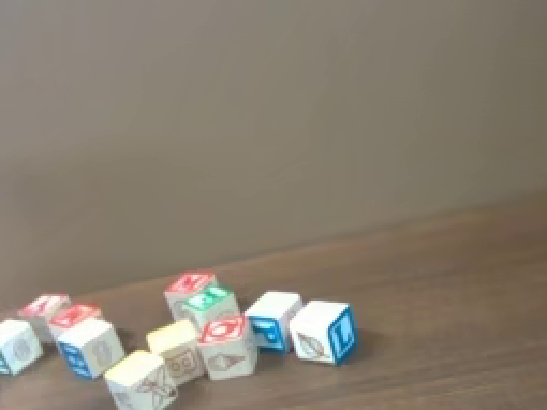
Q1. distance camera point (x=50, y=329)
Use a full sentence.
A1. The distance from the camera to point (x=50, y=329) is 55.1 centimeters.

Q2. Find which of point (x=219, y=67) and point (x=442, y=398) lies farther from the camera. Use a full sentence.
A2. From the camera's viewpoint, the farther of point (x=219, y=67) and point (x=442, y=398) is point (x=219, y=67).

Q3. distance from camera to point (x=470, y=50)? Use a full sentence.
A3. The distance from the camera to point (x=470, y=50) is 56.7 centimeters.

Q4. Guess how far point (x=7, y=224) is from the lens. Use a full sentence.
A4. The camera sees point (x=7, y=224) at a depth of 65.1 centimeters.

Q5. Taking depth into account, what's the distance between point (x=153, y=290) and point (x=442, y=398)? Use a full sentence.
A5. The vector from point (x=153, y=290) to point (x=442, y=398) has a length of 32.0 centimeters.

